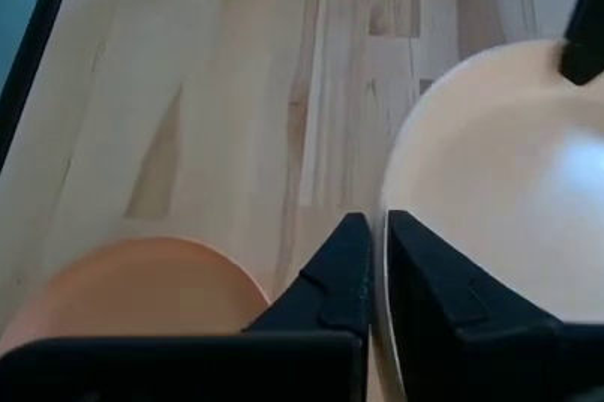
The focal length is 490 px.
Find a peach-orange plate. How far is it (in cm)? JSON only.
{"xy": [152, 285], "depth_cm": 33.3}
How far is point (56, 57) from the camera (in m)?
0.41
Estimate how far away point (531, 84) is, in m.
0.17
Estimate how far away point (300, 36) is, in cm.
41.4
